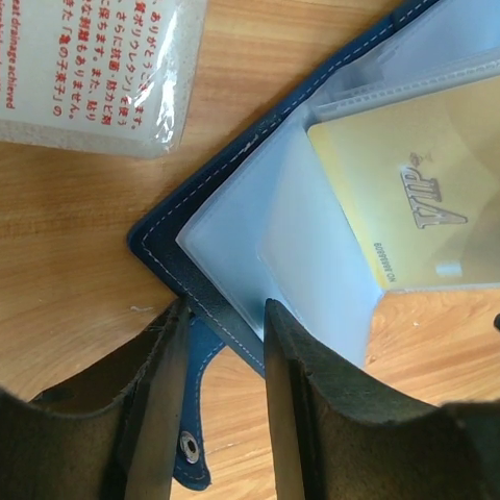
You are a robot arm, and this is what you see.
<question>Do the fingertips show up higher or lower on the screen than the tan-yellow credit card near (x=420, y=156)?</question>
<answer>The fingertips are lower in the image.</answer>
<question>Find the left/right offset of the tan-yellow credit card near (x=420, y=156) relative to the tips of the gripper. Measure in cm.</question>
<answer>6 centimetres to the right to line up with the tan-yellow credit card near (x=420, y=156).</answer>
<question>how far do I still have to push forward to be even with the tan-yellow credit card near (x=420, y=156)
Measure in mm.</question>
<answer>24 millimetres or so.</answer>
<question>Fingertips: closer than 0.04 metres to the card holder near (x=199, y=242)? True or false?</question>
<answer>true</answer>
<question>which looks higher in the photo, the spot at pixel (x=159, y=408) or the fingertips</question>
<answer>The fingertips are higher in the photo.</answer>
